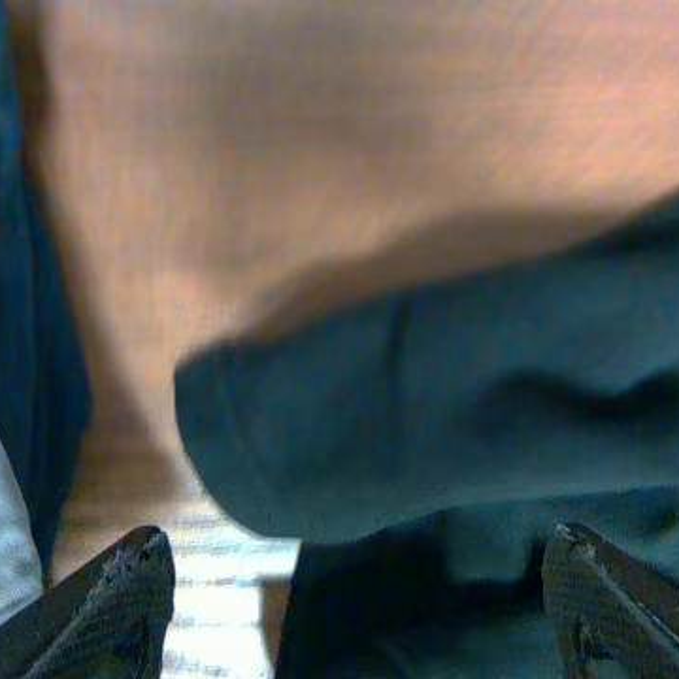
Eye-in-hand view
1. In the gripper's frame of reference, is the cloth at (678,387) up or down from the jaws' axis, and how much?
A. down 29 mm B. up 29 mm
A.
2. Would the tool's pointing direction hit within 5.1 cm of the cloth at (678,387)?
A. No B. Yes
A.
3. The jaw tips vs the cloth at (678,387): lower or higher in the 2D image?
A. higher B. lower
B.
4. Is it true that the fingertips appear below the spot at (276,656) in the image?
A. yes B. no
B.
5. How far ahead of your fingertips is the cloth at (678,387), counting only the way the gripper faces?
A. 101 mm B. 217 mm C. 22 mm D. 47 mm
A.
